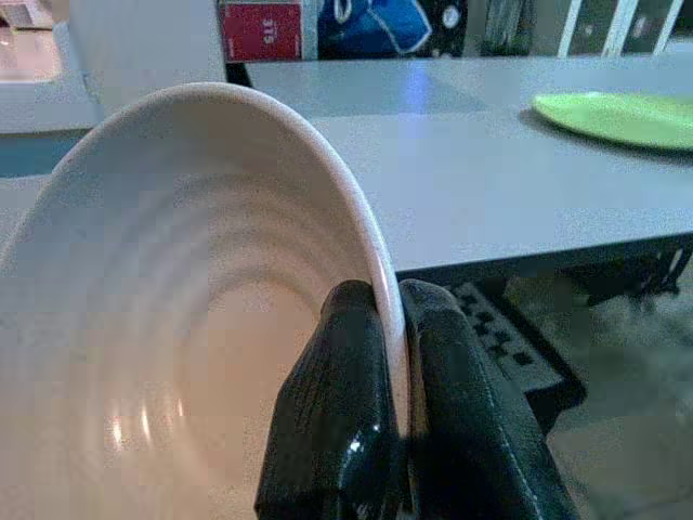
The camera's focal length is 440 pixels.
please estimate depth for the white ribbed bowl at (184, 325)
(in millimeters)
around 157 mm
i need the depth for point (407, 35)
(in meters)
around 0.945 m
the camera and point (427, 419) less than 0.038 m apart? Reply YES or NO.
NO
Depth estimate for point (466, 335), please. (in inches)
around 2.8 in
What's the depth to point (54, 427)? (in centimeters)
around 14.7 cm
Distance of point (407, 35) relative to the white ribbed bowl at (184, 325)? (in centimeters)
around 95.7 cm
